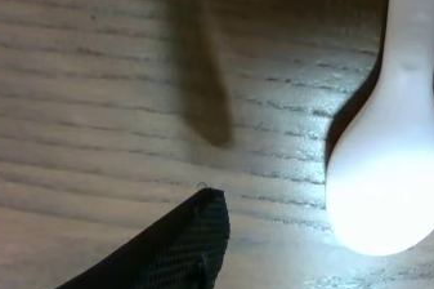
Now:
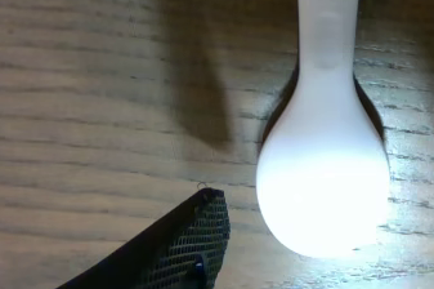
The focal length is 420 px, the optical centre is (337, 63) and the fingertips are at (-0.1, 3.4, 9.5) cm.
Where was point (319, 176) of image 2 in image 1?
[393, 176]
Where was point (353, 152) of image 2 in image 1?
[425, 155]
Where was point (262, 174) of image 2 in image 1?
[332, 172]
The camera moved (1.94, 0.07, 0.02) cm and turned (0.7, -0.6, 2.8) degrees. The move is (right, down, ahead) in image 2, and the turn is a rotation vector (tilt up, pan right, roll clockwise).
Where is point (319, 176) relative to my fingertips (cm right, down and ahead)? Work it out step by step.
Same point in image 1: (393, 176)
Lens distortion: small
Corrected for the turn = (393, 176) rotated by (-0.7, 0.6, -2.8) degrees = (403, 179)
Parallax in x = 403 − 319 = 84 px
Pixels from centre = 403 − 337 = 66 px
Depth = (focal length × move right − pixels from centre × move ahead) / parallax = (420 × 1.94 − 66 × 0.02) / 84 = (814.8 − 1.32) / 84 = 813.48 / 84 = 9.7 cm
Right of the camera = (x − centre x) × depth / focal length = (319 − 337) × 9.7 / 420 = -0.4 cm
Down from the camera = (y − centre y) × depth / focal length = (176 − 63) × 9.7 / 420 = 2.6 cm
From the fingertips = (right, down, depth) − fingertips = (-0.4, 2.6, 9.7) − (-0.1, 3.4, 9.5) = (-0.3, -0.8, 0.2) cm
If I closed now, would that point be between the fingertips? yes
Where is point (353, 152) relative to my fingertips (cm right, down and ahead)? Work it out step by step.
Same point in image 1: (425, 155)
Lens distortion: small
Corrected for the turn = (425, 155) rotated by (-0.7, 0.6, -2.8) degrees = (434, 156)
Parallax in x = 434 − 353 = 81 px
Pixels from centre = 434 − 337 = 97 px
Depth = (focal length × move right − pixels from centre × move ahead) / parallax = (420 × 1.94 − 97 × 0.02) / 81 = (814.8 − 1.94) / 81 = 812.86 / 81 = 10.0 cm
Right of the camera = (x − centre x) × depth / focal length = (353 − 337) × 10.0 / 420 = 0.4 cm
Down from the camera = (y − centre y) × depth / focal length = (152 − 63) × 10.0 / 420 = 2.1 cm
From the fingertips = (right, down, depth) − fingertips = (0.4, 2.1, 10.0) − (-0.1, 3.4, 9.5) = (0.5, -1.3, 0.5) cm
If I closed now, would that point be between the fingertips? maybe
